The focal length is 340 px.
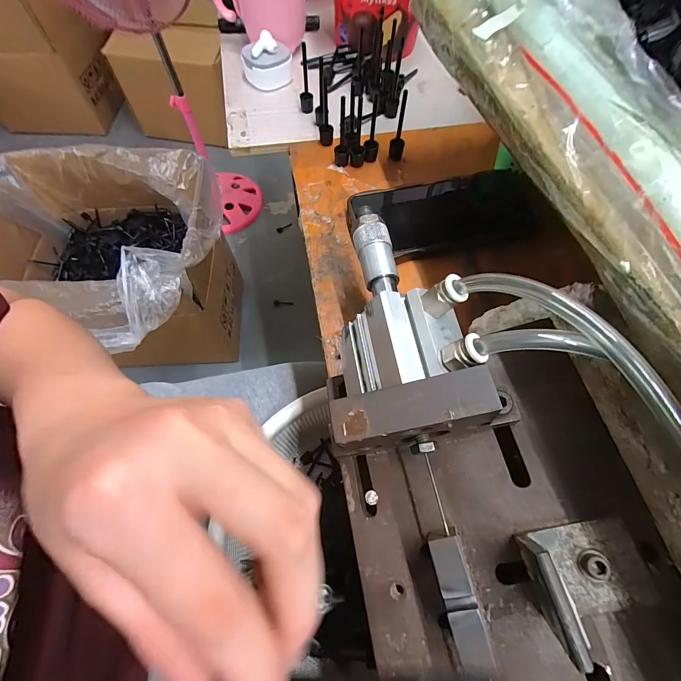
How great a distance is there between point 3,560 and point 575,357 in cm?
34.3

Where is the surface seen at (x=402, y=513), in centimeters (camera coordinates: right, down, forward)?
(3.5, 9.8, 19.0)

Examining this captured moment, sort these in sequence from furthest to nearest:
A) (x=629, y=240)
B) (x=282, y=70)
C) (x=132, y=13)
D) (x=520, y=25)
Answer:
(x=132, y=13)
(x=282, y=70)
(x=520, y=25)
(x=629, y=240)

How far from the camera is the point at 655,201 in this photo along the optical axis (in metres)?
0.13

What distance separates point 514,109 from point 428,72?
313 mm

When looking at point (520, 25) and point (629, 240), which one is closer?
point (629, 240)

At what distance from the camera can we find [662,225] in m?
0.13

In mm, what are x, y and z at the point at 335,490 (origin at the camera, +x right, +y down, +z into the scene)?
(-7, 204, 459)

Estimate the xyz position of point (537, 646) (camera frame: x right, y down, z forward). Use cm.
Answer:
(9.1, 14.1, 15.5)

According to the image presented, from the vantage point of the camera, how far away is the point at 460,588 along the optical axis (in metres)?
0.15

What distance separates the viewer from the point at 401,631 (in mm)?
172

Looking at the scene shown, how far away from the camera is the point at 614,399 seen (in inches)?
7.62

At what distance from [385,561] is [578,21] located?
31.4 cm

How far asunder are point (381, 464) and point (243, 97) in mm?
439

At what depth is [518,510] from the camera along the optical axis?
17.6cm

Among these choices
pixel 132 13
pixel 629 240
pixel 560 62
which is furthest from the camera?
pixel 132 13

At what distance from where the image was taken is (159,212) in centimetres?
87.0

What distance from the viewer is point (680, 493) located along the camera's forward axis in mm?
171

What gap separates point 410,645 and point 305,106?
1.555ft

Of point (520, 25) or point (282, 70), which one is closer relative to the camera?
point (520, 25)

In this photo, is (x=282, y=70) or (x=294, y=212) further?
(x=294, y=212)

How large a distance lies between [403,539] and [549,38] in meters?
0.28

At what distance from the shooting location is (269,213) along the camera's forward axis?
125.5cm
